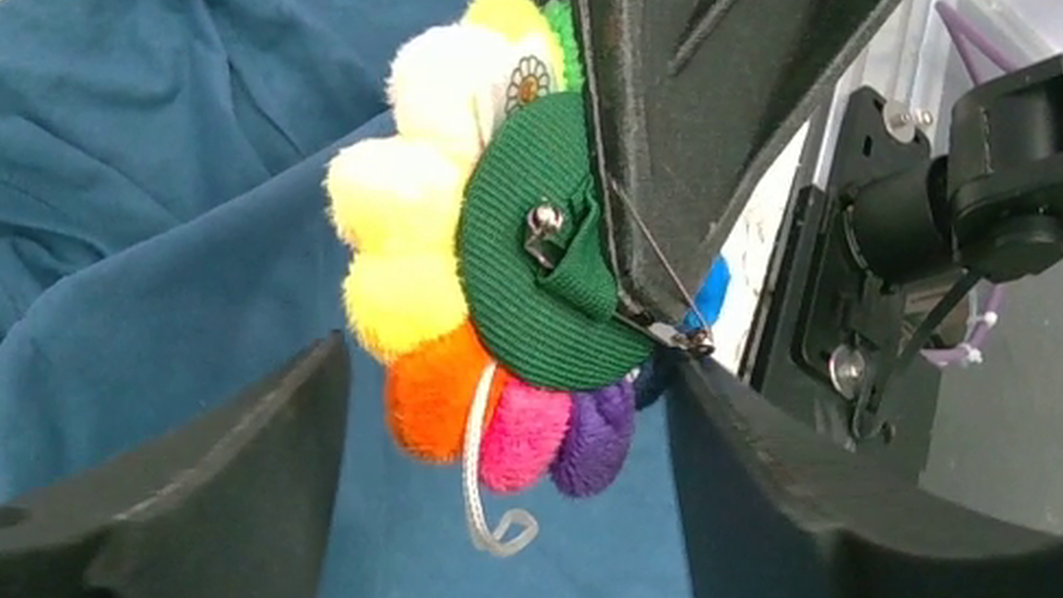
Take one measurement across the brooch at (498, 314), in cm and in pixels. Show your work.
Actual size ≈ 6.2 cm
Endpoints: (425, 32), (541, 478)
Size in pixels = √((541 − 425)² + (478 − 32)²) = 461 px
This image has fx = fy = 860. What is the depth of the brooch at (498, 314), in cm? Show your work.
Distance = focal length × actual size / size in pixels = 860 × 6.2 / 461 = 11.6 cm
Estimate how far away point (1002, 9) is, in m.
0.66
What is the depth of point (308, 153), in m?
0.33
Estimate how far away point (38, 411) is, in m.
0.19
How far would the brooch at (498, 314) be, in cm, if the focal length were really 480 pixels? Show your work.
Distance = focal length × actual size / size in pixels = 480 × 6.2 / 461 = 6.5 cm
